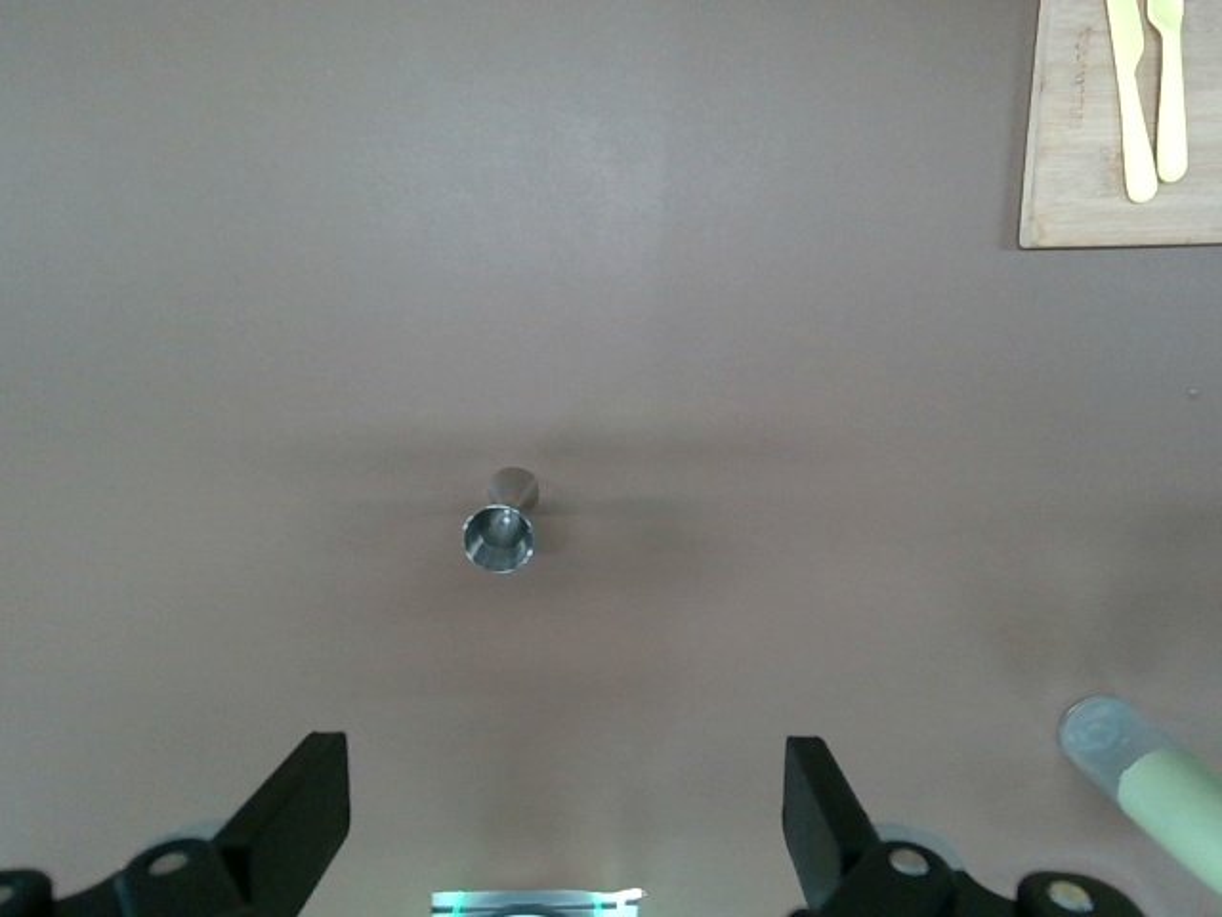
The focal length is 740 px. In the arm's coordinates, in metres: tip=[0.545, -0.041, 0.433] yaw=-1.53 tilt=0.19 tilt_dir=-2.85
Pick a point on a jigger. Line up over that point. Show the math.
Jigger: pixel (499, 535)
Spot straight below the gripper: (577, 395)
Gap right in the picture ≈ -0.057 m
Gap up in the picture ≈ -0.082 m
Picture right, in the arm's axes = (cos(yaw), sin(yaw)) = (cos(-1.53), sin(-1.53)) = (0.041, -0.999)
Picture up, in the arm's axes = (-sin(yaw), cos(yaw)) = (0.999, 0.041)
Move = gap right * picture right + gap up * picture up = -0.057 * (0.041, -0.999) + (-0.082) * (0.999, 0.041) = (-0.084, 0.054) m
Target = tip + move = (0.545, -0.041) + (-0.084, 0.054) = (0.461, 0.013) m
Length of the move = sqrt((-0.084)^2 + 0.054^2) = 0.100 m
Already lined up (within 0.02 m)? 0.100 >= 0.02, so no
